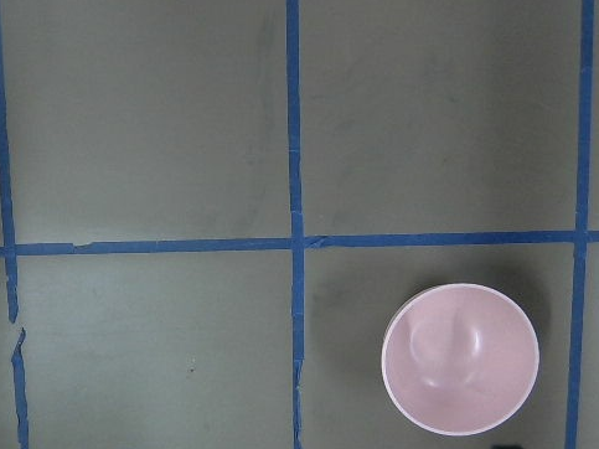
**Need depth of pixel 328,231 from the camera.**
48.1 centimeters

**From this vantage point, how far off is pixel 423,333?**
48.8 centimeters

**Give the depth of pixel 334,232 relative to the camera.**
48.2 centimeters

